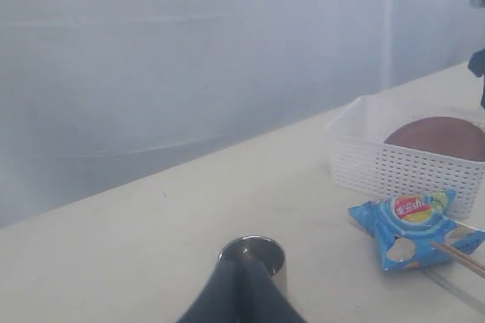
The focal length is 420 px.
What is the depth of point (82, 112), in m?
0.77
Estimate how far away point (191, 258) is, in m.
0.53
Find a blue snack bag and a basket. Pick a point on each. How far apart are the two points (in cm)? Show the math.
Blue snack bag: pixel (404, 223), depth: about 44.5 cm
Basket: pixel (374, 167), depth: about 55.9 cm
Gap across the image: about 6.4 cm
Depth gap = 55.9 - 44.5 = 11.4 cm
Straight-line distance = sqrt(gap across the image^2 + depth gap^2) = sqrt(6.4^2 + 11.4^2) = 13.1 cm
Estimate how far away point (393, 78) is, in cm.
117.5
